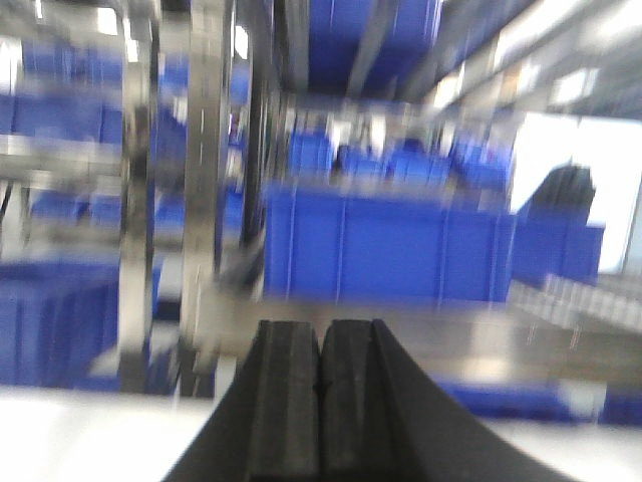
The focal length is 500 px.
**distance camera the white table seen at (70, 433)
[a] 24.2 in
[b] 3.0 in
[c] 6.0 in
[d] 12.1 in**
a

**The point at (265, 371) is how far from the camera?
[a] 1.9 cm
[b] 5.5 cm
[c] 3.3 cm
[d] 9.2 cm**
d

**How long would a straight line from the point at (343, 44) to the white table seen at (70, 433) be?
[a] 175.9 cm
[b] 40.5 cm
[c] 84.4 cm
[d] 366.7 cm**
c

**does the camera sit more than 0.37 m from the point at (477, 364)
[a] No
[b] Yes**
b

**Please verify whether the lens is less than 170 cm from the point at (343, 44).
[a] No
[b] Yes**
b

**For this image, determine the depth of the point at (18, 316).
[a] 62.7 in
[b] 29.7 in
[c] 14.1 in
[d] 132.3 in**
b

